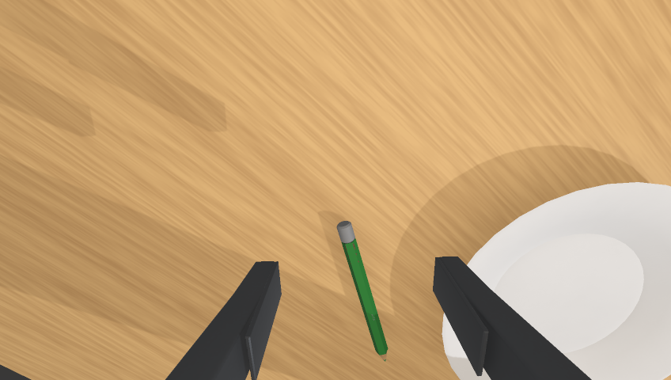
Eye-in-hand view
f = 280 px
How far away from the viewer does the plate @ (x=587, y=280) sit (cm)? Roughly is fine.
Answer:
approx. 19 cm
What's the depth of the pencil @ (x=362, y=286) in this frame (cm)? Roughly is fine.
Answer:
approx. 18 cm
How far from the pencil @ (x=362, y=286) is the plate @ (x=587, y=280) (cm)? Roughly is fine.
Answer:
approx. 15 cm
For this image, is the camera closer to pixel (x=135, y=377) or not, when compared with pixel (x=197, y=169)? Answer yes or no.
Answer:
no
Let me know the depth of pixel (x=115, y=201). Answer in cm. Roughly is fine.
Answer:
approx. 17 cm
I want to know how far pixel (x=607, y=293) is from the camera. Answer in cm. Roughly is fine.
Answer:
approx. 19 cm
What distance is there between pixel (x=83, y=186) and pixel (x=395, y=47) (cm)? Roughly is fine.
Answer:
approx. 20 cm
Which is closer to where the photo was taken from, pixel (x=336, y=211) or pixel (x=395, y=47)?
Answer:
pixel (x=395, y=47)
